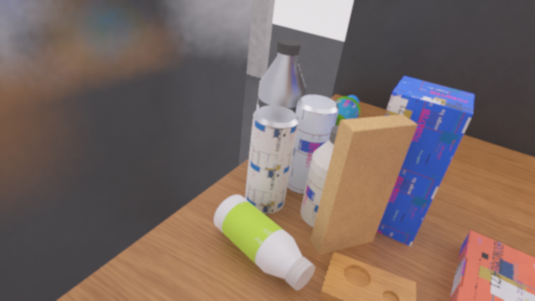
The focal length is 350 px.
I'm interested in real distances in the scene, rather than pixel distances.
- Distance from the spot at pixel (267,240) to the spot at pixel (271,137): 11.1 cm
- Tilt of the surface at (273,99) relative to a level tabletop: 90°
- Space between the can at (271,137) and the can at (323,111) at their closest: 2.0 cm
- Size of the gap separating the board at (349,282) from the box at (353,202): 0.6 cm
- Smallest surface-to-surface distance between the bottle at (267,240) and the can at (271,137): 1.6 cm
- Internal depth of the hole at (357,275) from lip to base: 0.6 cm
